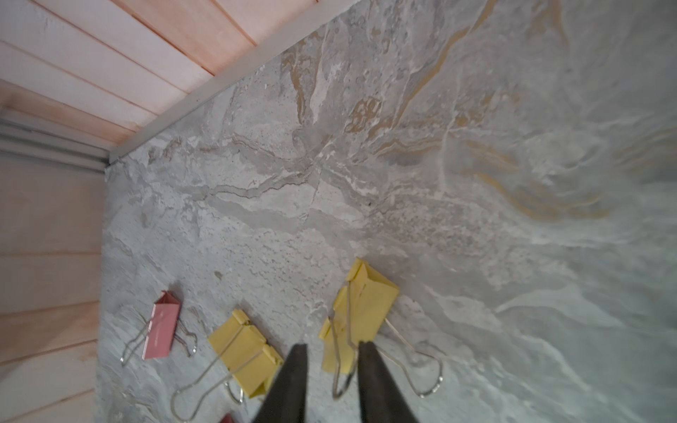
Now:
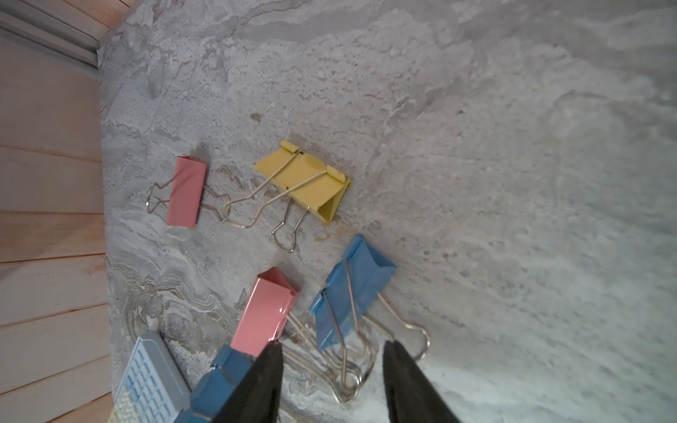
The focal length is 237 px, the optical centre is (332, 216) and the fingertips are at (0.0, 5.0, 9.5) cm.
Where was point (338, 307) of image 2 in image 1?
out of view
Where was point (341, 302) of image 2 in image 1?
out of view
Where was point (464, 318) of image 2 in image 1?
out of view
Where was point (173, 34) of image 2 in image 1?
[162, 181]
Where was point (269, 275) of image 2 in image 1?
[222, 421]
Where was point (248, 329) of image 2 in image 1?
out of view
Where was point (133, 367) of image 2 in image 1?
out of view
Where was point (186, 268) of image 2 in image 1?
[160, 389]
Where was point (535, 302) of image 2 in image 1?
out of view
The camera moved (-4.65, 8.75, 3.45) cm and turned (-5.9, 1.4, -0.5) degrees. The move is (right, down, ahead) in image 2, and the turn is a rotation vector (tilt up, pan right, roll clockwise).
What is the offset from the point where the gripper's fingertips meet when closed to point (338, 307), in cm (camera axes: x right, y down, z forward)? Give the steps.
In image 1: out of view, so can't triangulate
Depth ~ 11.8 cm
Right of the camera ~ 0.3 cm
Down from the camera ~ 4.2 cm
From the fingertips = (right, down, depth) - fingertips = (0.3, 4.2, 11.8) - (0.0, 5.0, 9.5) = (0.3, -0.8, 2.3) cm
Between the fingers? no
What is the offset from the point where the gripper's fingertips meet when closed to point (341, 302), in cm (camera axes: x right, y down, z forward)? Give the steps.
In image 1: out of view, so can't triangulate
Depth ~ 11.7 cm
Right of the camera ~ 0.4 cm
Down from the camera ~ 4.0 cm
From the fingertips = (right, down, depth) - fingertips = (0.4, 4.0, 11.7) - (0.0, 5.0, 9.5) = (0.4, -1.0, 2.2) cm
Between the fingers? no
